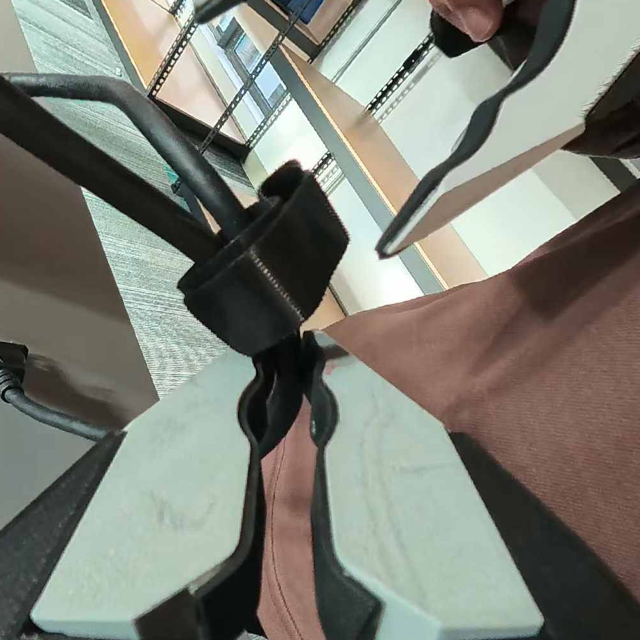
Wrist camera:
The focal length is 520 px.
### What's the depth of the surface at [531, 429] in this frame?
20 cm

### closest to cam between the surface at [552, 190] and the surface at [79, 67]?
the surface at [552, 190]

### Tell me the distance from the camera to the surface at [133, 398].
34 cm

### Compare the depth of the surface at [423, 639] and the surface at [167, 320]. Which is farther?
the surface at [167, 320]

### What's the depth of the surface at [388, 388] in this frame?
11 cm

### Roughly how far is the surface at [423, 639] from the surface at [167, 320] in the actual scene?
156 cm

